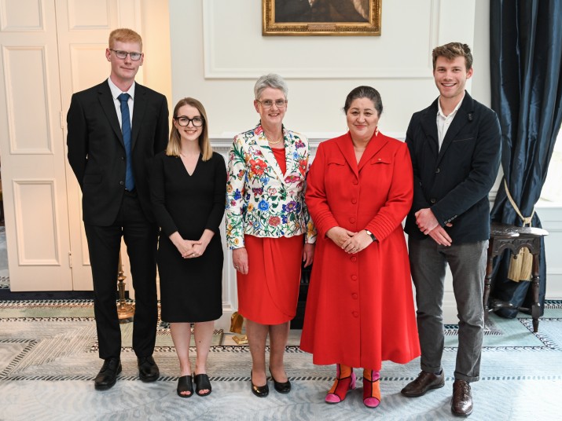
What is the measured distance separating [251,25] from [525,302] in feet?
8.25

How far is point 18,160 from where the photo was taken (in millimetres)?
3993

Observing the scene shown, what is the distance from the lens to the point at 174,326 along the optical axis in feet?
8.59

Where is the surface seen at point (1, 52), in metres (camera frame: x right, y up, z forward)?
(-1.93, 1.09, 3.86)

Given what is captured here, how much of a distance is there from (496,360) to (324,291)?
1204mm

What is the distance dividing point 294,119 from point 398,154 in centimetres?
112

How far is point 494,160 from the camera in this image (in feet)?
7.40

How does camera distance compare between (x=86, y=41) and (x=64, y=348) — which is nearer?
(x=64, y=348)

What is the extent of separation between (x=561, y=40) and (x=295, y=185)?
2138 mm

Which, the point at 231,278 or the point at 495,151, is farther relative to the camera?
the point at 231,278

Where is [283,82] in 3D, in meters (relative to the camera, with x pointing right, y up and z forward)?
(0.01, 0.54, 2.37)

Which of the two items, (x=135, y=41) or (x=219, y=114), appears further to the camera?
(x=219, y=114)

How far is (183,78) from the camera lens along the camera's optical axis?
3.28 meters

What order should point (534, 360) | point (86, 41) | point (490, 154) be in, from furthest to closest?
point (86, 41) > point (534, 360) > point (490, 154)

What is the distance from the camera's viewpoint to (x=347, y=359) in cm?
242

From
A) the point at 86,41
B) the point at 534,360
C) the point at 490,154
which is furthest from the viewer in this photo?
the point at 86,41

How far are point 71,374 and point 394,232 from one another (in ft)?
5.80

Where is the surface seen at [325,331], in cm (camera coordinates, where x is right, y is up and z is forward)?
(20, -53, 243)

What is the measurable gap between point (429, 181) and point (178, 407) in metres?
1.50

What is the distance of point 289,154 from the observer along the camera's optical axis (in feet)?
7.92

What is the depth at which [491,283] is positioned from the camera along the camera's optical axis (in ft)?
12.2

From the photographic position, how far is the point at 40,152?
3.98 meters

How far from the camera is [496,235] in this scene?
3290 mm
